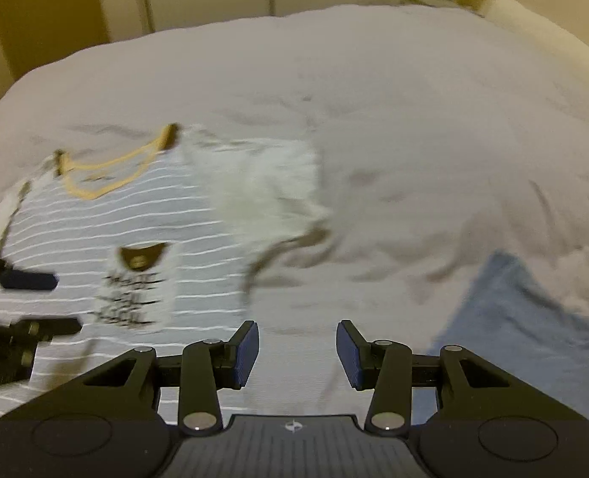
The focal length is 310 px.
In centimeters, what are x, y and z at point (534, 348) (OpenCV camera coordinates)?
(20.4, 8.9, 19.8)

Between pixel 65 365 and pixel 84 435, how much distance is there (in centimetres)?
26.0

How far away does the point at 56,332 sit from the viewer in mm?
174

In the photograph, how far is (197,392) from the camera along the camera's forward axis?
66 mm

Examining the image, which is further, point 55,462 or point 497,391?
point 497,391

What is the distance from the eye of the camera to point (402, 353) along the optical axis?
0.285 ft

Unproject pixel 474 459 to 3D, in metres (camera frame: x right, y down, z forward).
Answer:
(0.033, 0.039, 0.039)

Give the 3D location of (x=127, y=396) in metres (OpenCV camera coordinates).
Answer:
(-0.038, 0.035, 0.059)

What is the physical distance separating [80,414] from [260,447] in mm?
40

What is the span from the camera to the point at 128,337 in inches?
9.50

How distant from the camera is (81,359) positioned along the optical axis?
225mm

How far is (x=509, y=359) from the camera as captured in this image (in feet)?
0.640

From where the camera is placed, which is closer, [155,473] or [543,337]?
[155,473]

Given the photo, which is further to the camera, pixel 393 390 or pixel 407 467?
pixel 393 390

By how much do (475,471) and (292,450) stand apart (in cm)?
3.4

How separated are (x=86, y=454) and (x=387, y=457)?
0.055 metres

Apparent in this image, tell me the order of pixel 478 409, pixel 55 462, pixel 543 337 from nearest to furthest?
pixel 55 462 → pixel 478 409 → pixel 543 337

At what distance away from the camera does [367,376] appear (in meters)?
0.091

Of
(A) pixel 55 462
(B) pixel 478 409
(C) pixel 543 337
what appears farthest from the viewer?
(C) pixel 543 337

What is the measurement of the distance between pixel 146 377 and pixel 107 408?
0.018 meters

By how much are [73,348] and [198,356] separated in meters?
0.240

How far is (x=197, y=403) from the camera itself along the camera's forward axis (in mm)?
61

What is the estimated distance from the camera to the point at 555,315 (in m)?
0.213
